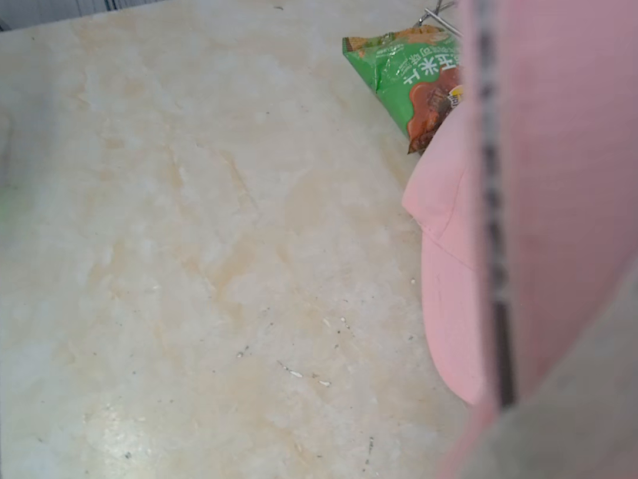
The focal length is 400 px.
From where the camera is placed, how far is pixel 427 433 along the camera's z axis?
0.780ft

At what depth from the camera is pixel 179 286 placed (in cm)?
30.7

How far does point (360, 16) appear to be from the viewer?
1.596 feet

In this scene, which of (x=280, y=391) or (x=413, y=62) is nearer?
(x=280, y=391)

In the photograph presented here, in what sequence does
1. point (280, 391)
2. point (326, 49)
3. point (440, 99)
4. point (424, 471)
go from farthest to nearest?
point (326, 49)
point (440, 99)
point (280, 391)
point (424, 471)

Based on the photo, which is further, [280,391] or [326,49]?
[326,49]

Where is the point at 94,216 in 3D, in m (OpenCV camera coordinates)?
(-0.184, -0.014, 0.346)

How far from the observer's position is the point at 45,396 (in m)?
0.27

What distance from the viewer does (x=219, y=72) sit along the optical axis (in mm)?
440

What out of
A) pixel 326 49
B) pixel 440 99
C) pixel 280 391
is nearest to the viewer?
pixel 280 391

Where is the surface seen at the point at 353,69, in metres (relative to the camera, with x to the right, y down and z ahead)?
(0.038, -0.160, 0.435)

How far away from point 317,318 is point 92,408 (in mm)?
160

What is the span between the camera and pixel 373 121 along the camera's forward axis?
39.3 cm

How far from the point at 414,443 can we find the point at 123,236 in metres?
0.27

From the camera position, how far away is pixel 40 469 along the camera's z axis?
24.2 centimetres

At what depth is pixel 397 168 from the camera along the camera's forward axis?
1.181 ft

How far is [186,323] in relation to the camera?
0.29m

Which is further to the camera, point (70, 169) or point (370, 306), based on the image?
point (70, 169)

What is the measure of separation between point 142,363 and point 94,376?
0.104 feet

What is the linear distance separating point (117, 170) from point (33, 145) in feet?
0.28

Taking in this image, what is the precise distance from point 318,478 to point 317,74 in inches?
13.99

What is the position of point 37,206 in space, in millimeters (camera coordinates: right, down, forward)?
(-234, -22, 353)

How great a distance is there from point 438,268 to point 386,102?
0.15 m
